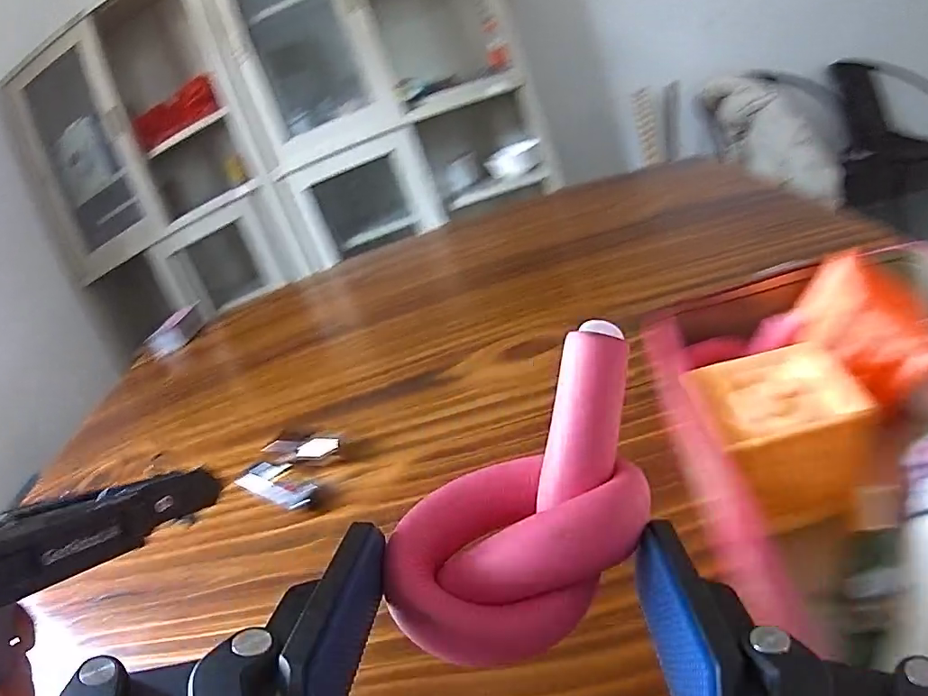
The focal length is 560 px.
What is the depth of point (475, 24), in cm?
160.5
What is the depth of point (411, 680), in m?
0.207
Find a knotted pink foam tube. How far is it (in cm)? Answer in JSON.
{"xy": [497, 562], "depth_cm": 11.1}
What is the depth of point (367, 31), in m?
1.310
